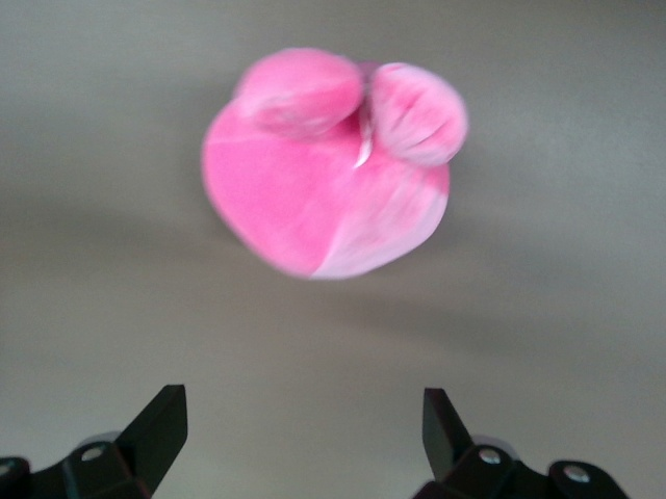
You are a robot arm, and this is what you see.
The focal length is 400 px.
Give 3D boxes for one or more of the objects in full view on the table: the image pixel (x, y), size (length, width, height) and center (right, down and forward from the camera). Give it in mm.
pink plush toy: [325, 164]; [156, 138, 194]; [-8, -48, 281] mm

